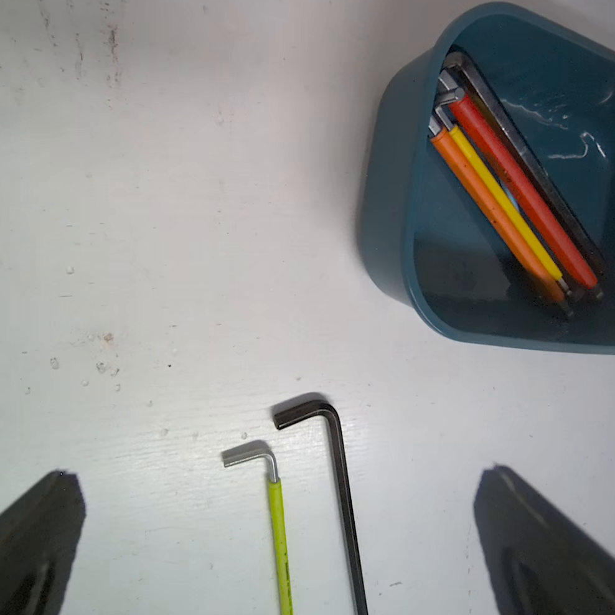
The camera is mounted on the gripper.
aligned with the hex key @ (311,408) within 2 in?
No
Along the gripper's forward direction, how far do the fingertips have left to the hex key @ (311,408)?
13.2 cm from the fingertips.
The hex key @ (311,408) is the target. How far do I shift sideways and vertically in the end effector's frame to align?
You'd move 1.8 cm to the right and 11.5 cm down.
